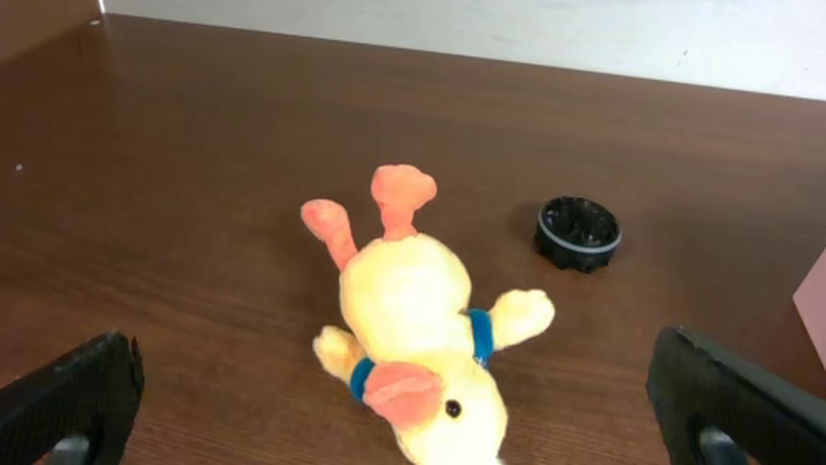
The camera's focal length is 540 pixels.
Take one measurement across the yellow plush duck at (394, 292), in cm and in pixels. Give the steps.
Physical size ≈ 14.4 cm
Edge pixels: (306, 203), (502, 402)
Size in the image = √((502 - 306)² + (402 - 203)²) = 279 px
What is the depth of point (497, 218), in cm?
38.7
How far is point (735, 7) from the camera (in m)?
0.533
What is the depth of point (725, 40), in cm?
55.1
